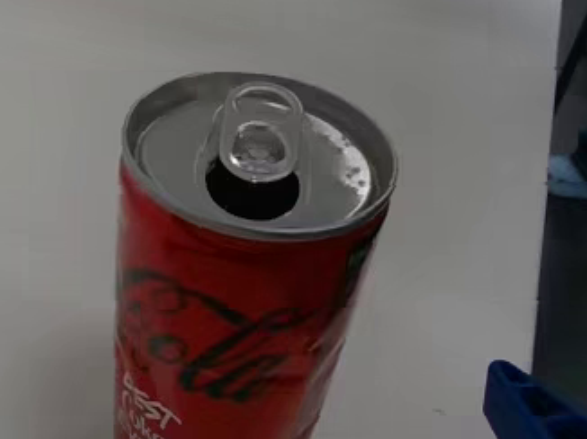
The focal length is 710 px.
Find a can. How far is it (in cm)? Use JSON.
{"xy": [247, 303], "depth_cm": 12.5}
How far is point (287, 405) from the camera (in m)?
0.148
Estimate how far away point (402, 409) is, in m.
0.210
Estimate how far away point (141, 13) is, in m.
0.404
